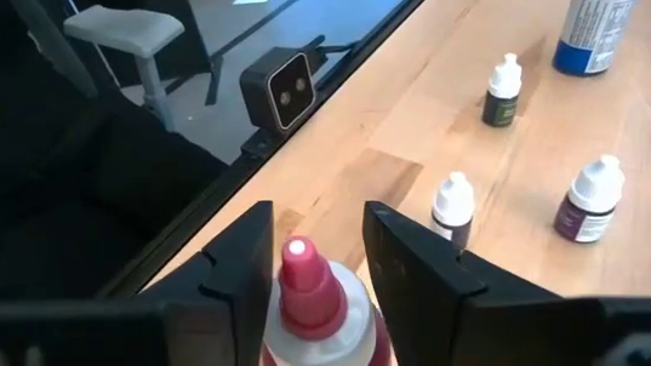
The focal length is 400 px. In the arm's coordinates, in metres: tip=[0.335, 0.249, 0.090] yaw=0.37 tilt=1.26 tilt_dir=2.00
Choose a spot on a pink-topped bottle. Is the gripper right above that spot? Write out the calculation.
Pink-topped bottle: at (301, 289)
Where the gripper would land: below the image
Gap right in the image ≈ -0.005 m
Gap up in the image ≈ -0.027 m (as if seen from straight overhead; perspective puts the point's pixel above the landing spot)
Image right, in the arm's axes = (cos(yaw), sin(yaw)) = (cos(0.37), sin(0.37)) = (0.932, 0.362)
Image up, in the arm's axes = (-sin(yaw), cos(yaw)) = (-0.362, 0.932)
Move = gap right · image right + gap up · image up = -0.005 · (0.932, 0.362) + (-0.027) · (-0.362, 0.932) = (0.005, -0.027) m
New position = tip + move = (0.335, 0.249) + (0.005, -0.027) = (0.340, 0.222) m
Length of the move = √(0.005² + (-0.027)²) = 0.027 m
Lined up (within 0.02 m)? 0.027 ≥ 0.02, so no
